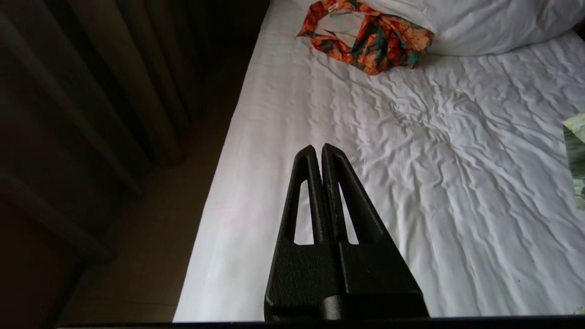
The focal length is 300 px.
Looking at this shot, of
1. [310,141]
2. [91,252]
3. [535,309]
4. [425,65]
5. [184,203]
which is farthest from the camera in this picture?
[184,203]

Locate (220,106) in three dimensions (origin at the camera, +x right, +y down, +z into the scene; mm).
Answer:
(-435, -376, 1783)

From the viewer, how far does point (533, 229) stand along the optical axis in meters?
0.610

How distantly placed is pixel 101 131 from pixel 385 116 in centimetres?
102.9

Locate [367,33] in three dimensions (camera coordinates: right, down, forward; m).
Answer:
(0.240, -0.432, 0.933)

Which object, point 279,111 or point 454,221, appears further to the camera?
point 279,111

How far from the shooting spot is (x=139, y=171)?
137.8 cm

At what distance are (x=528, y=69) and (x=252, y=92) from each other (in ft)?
2.908

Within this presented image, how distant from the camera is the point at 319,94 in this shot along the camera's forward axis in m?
0.894

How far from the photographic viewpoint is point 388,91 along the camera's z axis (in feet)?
2.959

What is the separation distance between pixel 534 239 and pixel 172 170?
4.676ft

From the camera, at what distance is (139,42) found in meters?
1.036

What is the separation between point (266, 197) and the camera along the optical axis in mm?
673

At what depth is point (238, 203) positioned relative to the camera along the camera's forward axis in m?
0.664

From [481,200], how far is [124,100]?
3.840 ft

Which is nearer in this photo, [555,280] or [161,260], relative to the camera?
[555,280]

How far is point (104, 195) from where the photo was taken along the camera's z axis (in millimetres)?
1256

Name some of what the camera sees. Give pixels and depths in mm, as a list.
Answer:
- orange flowery garment [365, 37]: 940 mm
